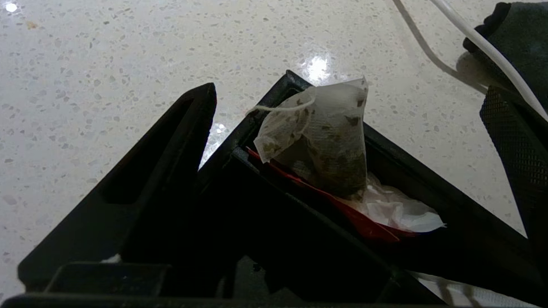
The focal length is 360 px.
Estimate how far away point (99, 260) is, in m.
0.061
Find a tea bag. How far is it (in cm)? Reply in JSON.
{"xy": [311, 138], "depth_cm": 12.7}
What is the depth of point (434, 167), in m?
0.249
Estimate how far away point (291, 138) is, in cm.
12.9
